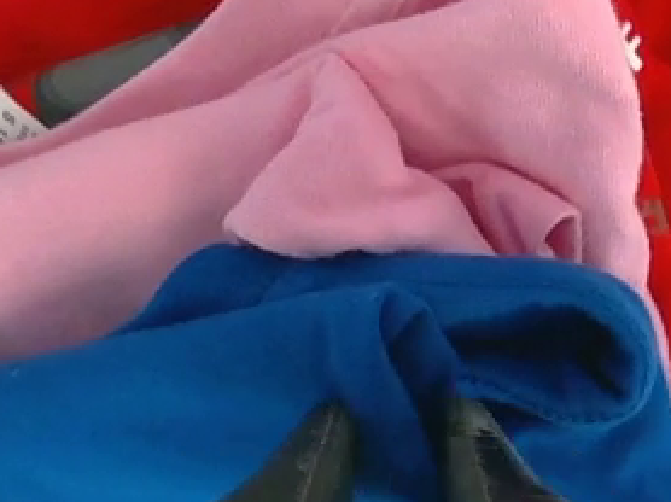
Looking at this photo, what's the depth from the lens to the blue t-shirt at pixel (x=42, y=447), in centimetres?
17.6 centimeters from the camera.
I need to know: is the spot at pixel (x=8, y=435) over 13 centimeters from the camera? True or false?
True.
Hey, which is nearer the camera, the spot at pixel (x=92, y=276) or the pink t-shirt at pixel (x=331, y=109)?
The pink t-shirt at pixel (x=331, y=109) is in front.
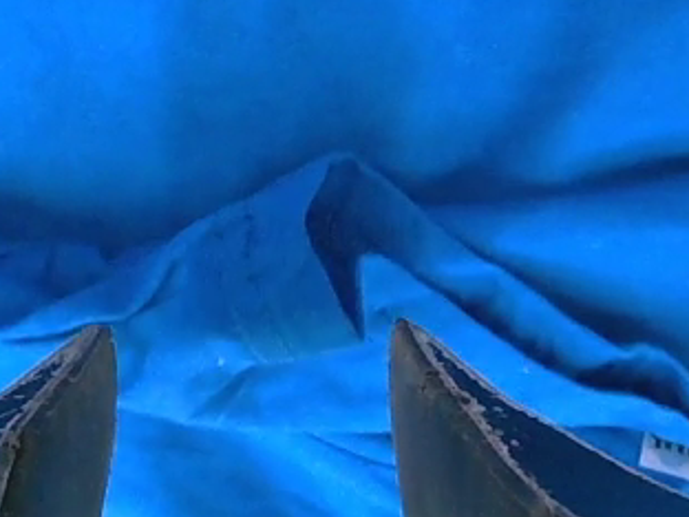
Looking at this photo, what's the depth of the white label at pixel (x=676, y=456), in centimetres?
21.6 centimeters from the camera.
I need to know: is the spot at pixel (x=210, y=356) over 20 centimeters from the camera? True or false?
False.
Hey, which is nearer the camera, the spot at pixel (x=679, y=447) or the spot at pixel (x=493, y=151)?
The spot at pixel (x=493, y=151) is in front.
